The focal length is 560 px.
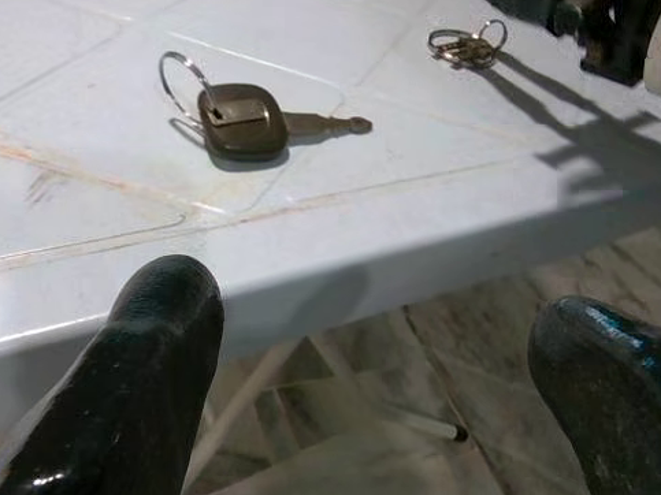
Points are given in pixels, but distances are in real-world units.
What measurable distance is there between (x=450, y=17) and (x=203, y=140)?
0.709 ft

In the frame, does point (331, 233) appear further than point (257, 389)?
No

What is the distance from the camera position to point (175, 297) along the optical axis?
8.6 centimetres

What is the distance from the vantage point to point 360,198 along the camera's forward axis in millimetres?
215

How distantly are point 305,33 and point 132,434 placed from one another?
28.1 centimetres

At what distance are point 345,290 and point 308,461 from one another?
0.738 metres

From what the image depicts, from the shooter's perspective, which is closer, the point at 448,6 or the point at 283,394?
the point at 448,6

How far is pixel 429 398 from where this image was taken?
97.1 centimetres

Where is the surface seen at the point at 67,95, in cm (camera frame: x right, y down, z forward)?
(-10.6, -6.1, 22.7)

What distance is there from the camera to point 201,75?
253mm

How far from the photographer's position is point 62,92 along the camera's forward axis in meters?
0.227

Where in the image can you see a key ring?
(465, 44)

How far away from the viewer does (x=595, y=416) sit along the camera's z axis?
0.081 meters

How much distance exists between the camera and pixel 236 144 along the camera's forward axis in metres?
0.207

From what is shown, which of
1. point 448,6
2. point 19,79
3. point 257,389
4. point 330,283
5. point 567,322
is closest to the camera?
point 567,322

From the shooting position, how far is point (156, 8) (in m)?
0.297

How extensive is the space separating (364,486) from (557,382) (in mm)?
841

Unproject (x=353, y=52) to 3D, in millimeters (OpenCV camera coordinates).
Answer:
(12, -104, 299)
